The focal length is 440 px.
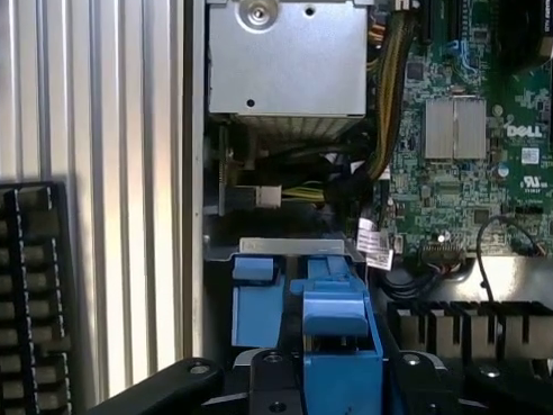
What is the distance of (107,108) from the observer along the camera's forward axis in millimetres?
349

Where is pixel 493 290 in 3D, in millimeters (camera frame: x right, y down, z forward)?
(169, 65, 336)

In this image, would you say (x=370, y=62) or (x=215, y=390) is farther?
(x=370, y=62)

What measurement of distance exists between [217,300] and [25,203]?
0.661 ft

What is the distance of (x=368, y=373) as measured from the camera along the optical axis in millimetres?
113

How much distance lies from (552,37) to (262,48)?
0.183 metres

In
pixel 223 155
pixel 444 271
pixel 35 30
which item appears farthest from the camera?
pixel 35 30

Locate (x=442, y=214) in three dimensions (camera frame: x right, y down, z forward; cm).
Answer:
(12.3, 0.5, 32.3)

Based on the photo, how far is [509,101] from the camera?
0.314 meters

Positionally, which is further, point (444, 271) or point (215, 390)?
point (444, 271)

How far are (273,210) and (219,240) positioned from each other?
5.6 cm

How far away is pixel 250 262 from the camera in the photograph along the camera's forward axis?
18.9 centimetres

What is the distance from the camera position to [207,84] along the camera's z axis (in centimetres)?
17.6

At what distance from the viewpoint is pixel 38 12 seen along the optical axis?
13.55 inches

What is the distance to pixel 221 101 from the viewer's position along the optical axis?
6.93 inches

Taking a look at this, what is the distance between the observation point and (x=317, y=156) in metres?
0.276

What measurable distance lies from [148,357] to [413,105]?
0.286 m
